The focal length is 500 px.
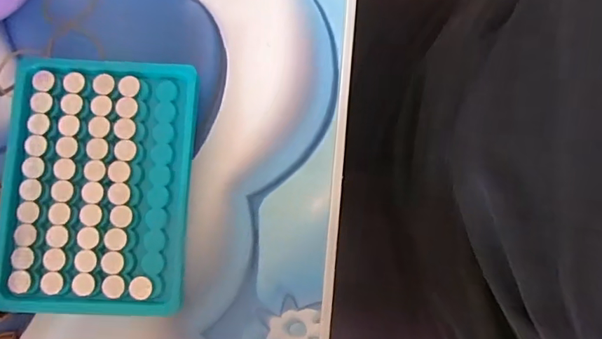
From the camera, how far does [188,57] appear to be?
297 millimetres

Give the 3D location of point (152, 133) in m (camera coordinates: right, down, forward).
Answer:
(-0.080, -0.019, 0.267)

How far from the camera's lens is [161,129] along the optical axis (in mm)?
268

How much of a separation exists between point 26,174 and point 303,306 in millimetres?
161

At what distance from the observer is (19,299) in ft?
0.81

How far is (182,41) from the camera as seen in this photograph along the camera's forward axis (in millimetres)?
297

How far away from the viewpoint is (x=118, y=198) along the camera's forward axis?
0.840ft

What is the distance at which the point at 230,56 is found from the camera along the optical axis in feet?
0.96

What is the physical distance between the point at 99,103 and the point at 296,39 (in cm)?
11.8

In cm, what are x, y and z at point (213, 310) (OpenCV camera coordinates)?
(-4.8, 7.7, 27.1)

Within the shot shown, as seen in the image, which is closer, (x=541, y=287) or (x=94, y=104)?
(x=541, y=287)

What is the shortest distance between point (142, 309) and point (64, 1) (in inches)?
7.37

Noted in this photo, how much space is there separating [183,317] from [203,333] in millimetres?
14

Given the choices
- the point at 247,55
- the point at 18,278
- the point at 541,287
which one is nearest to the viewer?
the point at 541,287

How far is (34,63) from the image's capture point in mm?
265

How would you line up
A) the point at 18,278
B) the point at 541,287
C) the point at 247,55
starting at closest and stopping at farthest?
the point at 541,287 < the point at 18,278 < the point at 247,55

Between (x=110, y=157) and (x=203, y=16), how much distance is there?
10.2 cm

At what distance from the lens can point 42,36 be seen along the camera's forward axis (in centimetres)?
29.4

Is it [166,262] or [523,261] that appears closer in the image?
[523,261]

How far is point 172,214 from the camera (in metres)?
0.27

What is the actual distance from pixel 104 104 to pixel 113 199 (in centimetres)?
5.1

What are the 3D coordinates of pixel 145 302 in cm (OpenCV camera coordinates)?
(-7.9, 6.7, 25.2)
